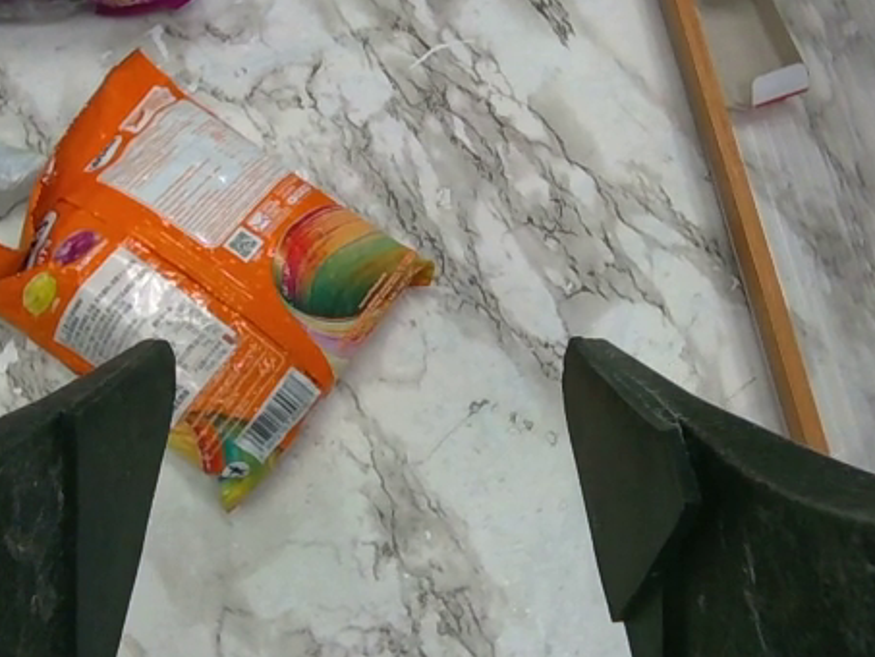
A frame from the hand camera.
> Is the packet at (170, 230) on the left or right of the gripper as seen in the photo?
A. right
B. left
B
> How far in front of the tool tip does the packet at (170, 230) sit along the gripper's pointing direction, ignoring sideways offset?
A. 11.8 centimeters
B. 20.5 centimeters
A
